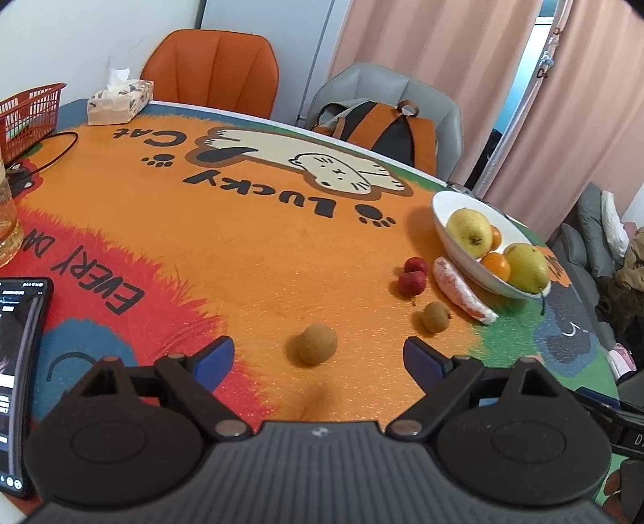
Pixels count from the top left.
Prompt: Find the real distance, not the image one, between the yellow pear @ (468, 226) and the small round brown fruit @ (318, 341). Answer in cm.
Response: about 22.0 cm

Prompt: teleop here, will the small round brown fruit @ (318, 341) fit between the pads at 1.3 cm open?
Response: no

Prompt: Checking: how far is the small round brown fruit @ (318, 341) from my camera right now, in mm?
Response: about 191 mm

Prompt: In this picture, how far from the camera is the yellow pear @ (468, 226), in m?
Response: about 0.301 m

